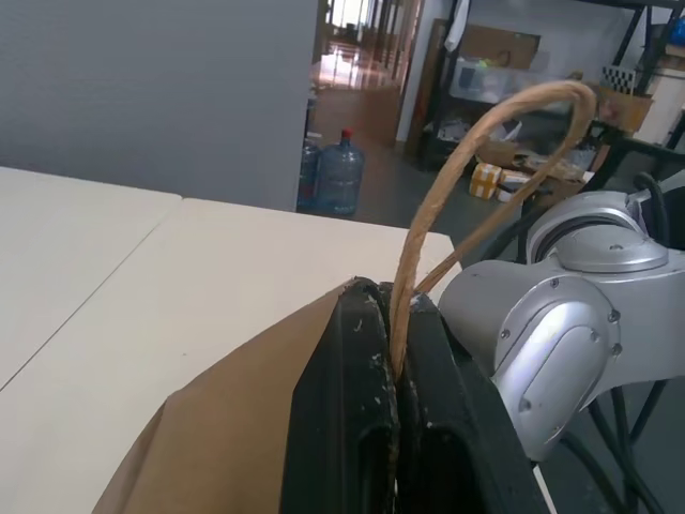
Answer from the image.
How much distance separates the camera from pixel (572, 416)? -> 18.3 centimetres
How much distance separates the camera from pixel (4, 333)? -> 34.0 centimetres
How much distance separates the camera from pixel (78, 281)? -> 41.2 centimetres
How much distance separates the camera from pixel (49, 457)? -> 25.9 centimetres
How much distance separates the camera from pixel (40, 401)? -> 29.2 centimetres
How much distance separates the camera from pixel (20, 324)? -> 35.1 centimetres
